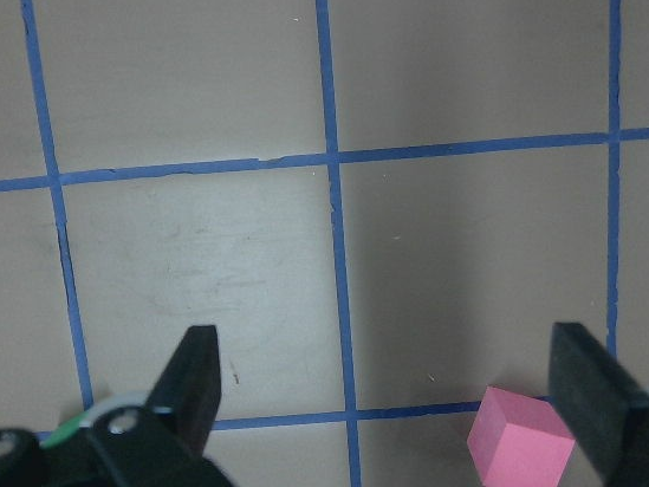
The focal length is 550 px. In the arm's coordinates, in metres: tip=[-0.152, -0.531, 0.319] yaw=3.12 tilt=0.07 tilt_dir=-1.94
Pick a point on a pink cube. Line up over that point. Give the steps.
Pink cube: at (521, 442)
Where the gripper would land: (357, 194)
Gap right in the picture ≈ 0.130 m
Gap up in the picture ≈ -0.196 m
Picture right, in the arm's axes = (cos(yaw), sin(yaw)) = (cos(3.12), sin(3.12)) = (-1.000, 0.022)
Picture up, in the arm's axes = (-sin(yaw), cos(yaw)) = (-0.022, -1.000)
Move = gap right × picture right + gap up × picture up = 0.130 × (-1.000, 0.022) + (-0.196) × (-0.022, -1.000) = (-0.126, 0.199) m
Goal = tip + move = (-0.152, -0.531) + (-0.126, 0.199) = (-0.278, -0.332) m
Distance to move = √((-0.126)² + 0.199²) = 0.236 m
Lined up before moving (within 0.02 m)? 0.236 ≥ 0.02, so no
